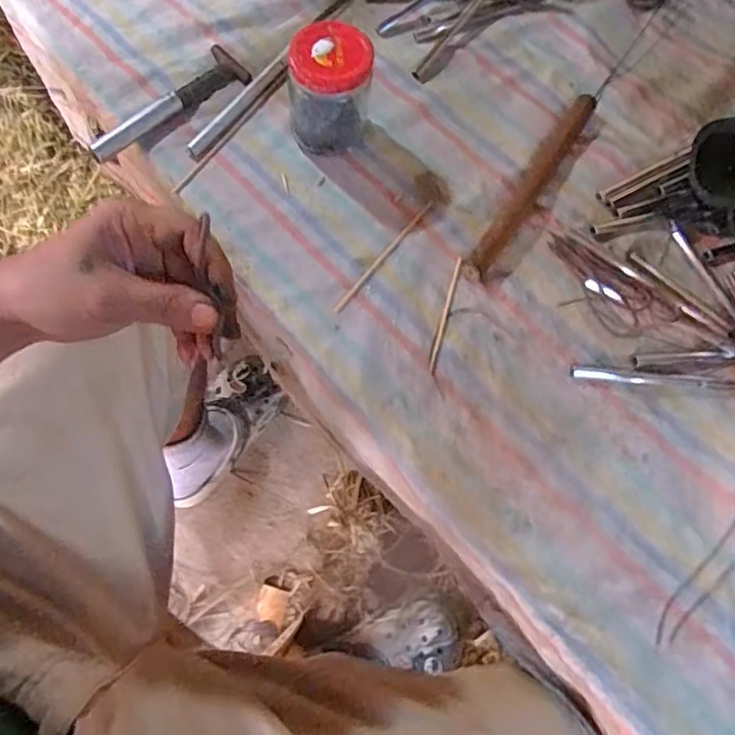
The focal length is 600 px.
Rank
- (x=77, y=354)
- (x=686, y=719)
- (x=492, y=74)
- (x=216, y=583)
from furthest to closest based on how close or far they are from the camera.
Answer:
(x=216, y=583)
(x=492, y=74)
(x=77, y=354)
(x=686, y=719)

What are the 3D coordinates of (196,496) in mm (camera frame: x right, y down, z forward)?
(-262, 191, 917)

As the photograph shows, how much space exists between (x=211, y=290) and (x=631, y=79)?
0.472m

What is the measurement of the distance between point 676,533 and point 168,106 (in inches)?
20.40

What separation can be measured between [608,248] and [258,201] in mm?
294

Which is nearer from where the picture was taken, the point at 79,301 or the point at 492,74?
the point at 79,301

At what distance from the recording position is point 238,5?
0.555 metres

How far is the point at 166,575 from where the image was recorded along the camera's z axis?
1.663 feet

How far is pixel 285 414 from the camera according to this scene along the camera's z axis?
0.971 meters

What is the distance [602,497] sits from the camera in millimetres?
453

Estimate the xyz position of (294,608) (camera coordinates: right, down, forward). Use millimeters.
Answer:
(-112, 345, 917)

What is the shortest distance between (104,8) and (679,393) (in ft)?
2.023

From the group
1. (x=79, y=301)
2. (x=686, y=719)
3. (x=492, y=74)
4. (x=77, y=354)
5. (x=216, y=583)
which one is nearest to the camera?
(x=79, y=301)

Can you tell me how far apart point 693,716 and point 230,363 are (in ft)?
2.347

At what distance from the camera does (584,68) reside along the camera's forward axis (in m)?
0.565

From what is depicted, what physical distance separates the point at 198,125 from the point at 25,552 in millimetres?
371

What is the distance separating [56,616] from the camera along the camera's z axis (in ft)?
1.405

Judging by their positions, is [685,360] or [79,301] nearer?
[79,301]

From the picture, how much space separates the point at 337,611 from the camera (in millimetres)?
906

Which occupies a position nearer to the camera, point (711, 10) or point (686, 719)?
point (686, 719)

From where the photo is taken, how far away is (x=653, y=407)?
47.4 cm

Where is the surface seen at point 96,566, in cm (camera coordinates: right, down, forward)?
(-20.4, 14.7, 45.3)

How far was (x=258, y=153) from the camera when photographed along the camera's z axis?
1.683ft
